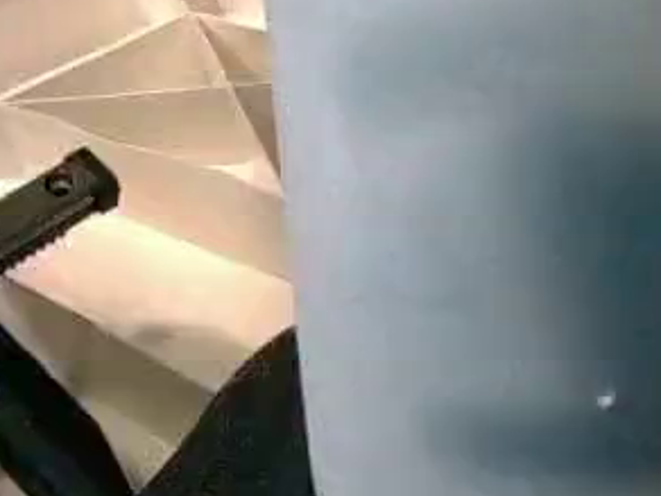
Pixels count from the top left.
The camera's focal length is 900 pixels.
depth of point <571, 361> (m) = 0.053
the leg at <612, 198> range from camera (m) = 0.048
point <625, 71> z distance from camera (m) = 0.046
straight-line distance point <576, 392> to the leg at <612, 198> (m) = 0.013
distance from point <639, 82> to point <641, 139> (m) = 0.003
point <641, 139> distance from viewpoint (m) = 0.047
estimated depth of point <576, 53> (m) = 0.046
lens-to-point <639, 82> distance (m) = 0.046
